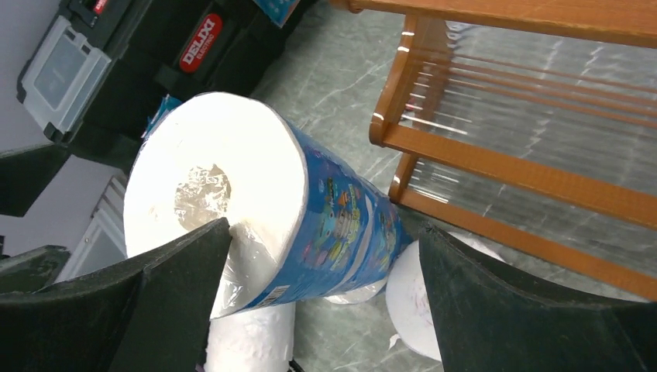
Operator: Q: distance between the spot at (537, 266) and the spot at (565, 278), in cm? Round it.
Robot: 3 cm
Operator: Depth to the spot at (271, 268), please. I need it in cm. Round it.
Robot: 14 cm
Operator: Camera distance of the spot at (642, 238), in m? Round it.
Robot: 0.34 m
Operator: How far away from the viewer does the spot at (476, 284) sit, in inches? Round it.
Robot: 3 in
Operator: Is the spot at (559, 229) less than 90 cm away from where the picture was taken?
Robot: yes
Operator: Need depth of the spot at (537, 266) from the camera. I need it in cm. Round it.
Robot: 37 cm
